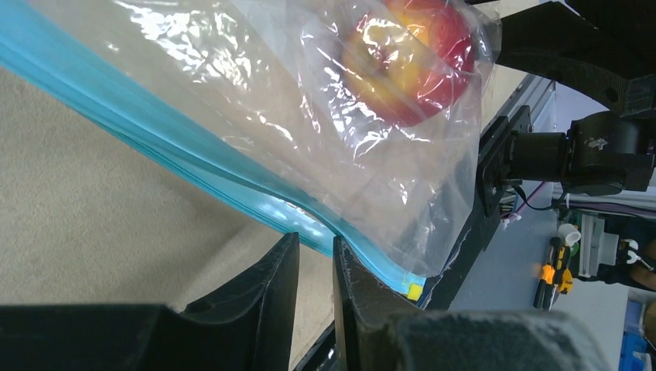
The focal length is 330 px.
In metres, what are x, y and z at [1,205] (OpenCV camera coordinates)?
(-0.104, 0.006, 0.104)

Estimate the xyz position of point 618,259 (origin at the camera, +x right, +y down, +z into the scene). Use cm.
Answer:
(100.7, 25.5, 116.1)

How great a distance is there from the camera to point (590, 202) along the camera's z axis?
672 mm

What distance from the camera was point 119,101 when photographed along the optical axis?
11.7 centimetres

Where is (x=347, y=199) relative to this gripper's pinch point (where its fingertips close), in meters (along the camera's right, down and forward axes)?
(0.017, -0.017, 0.066)

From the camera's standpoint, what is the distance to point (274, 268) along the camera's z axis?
0.100m

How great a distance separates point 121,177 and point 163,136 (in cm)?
2.3

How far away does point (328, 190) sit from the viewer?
0.201 metres

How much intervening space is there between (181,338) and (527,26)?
0.770ft

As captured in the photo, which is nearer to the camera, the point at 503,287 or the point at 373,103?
the point at 373,103

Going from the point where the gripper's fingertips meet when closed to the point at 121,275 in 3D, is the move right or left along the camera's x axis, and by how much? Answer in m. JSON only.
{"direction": "left", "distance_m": 0.076}

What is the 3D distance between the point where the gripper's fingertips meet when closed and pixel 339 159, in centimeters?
7.1

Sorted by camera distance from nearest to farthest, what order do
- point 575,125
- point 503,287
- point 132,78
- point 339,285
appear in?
point 339,285, point 132,78, point 575,125, point 503,287

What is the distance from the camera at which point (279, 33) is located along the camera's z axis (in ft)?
0.543

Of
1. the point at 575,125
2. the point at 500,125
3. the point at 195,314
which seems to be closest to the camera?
the point at 195,314

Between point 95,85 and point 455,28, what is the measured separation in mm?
200

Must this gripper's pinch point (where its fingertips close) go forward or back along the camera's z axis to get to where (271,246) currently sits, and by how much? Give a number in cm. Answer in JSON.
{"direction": "forward", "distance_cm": 3.6}

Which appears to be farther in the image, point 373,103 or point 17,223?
point 373,103

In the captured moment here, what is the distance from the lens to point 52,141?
0.366ft

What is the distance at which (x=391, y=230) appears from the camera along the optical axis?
0.815 feet

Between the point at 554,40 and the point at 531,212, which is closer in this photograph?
the point at 554,40

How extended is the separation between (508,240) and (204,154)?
1.618ft

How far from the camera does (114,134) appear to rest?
0.121 metres

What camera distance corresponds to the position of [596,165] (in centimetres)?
34.8

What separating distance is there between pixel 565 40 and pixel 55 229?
247mm

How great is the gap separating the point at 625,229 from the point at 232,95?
1.573 m

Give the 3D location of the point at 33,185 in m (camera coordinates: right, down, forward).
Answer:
(-0.099, -0.001, 0.109)
